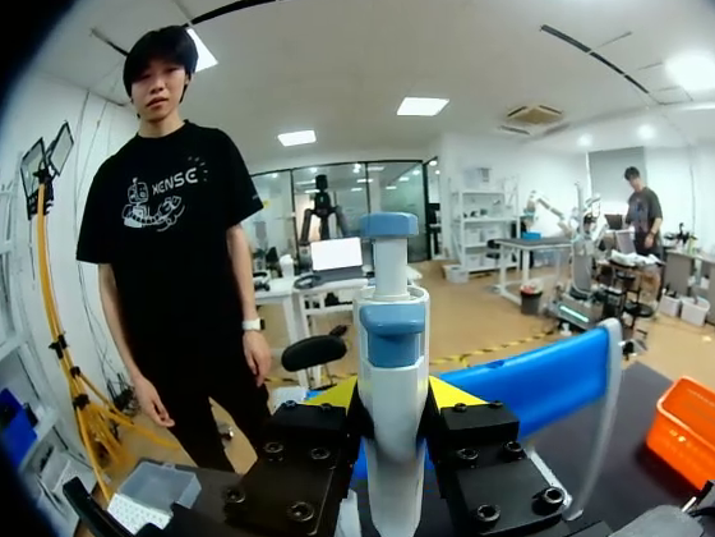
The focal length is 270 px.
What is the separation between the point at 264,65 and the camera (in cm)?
189.4

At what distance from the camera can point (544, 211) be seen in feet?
13.503

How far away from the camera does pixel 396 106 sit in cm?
321.3

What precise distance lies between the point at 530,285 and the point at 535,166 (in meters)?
3.133

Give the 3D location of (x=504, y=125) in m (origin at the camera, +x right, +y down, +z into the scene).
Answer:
(2.326, -2.383, 3.519)

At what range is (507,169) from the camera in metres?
4.180

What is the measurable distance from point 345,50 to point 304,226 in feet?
6.283

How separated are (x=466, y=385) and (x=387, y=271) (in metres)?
0.122

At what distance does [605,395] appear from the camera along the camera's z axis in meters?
0.154

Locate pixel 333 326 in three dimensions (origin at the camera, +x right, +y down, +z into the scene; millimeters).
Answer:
(-262, 628, 2898)

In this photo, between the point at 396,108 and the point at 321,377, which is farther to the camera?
the point at 396,108

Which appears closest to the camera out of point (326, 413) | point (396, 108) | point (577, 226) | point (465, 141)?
point (326, 413)

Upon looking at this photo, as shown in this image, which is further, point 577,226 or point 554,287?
point 554,287

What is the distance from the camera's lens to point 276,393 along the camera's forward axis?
175.7 cm

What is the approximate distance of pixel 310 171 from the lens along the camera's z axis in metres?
5.527

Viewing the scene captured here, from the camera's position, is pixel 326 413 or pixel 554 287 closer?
pixel 326 413

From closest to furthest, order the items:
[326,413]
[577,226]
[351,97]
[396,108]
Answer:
[326,413] → [577,226] → [351,97] → [396,108]

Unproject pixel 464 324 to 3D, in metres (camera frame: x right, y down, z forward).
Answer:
(1.067, 0.562, 2.548)

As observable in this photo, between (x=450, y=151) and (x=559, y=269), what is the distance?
2677 millimetres

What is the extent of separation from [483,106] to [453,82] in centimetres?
87.8

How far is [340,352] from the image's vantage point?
125.8 centimetres

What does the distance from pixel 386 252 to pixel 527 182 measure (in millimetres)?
5449

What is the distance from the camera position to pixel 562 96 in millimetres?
2076
